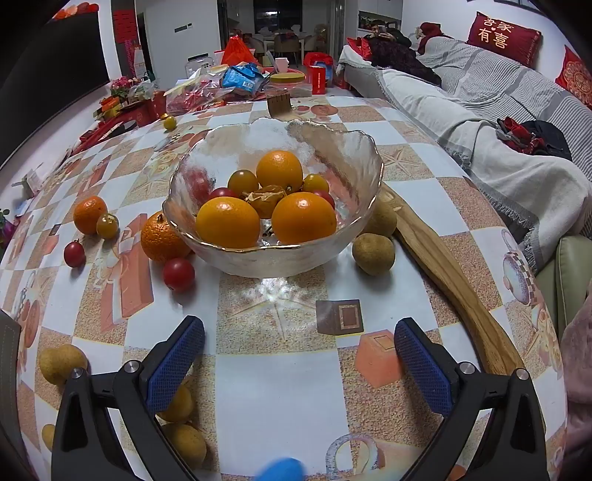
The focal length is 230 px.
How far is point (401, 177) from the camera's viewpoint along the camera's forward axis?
18.8 centimetres

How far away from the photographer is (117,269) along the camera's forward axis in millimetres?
133

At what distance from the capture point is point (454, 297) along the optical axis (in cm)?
11.2

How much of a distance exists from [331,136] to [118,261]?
188 millimetres

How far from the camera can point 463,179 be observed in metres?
0.182

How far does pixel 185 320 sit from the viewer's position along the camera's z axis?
9.9 centimetres

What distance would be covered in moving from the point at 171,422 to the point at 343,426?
0.083 m

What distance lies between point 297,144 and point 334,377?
16.2cm

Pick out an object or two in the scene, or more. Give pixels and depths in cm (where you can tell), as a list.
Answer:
- long wooden paddle [455, 280]: 11.6 cm
- red tomato [178, 274]: 11.6 cm
- glass bowl [333, 148]
- small red fruit [74, 253]
- sofa [456, 116]: 68.2 cm
- mandarin [161, 241]: 11.8 cm

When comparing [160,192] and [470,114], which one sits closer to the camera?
[160,192]

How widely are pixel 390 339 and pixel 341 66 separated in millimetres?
2911

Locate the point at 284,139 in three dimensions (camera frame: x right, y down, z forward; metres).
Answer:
(-0.011, -0.089, 0.164)

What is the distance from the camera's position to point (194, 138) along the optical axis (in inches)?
9.76

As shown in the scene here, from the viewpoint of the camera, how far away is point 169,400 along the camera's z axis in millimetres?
64

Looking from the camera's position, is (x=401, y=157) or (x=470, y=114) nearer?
(x=401, y=157)

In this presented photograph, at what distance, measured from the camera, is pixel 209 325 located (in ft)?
0.373

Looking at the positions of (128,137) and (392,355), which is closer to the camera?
(392,355)

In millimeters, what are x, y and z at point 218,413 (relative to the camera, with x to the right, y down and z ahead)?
(-39, 78, 86)
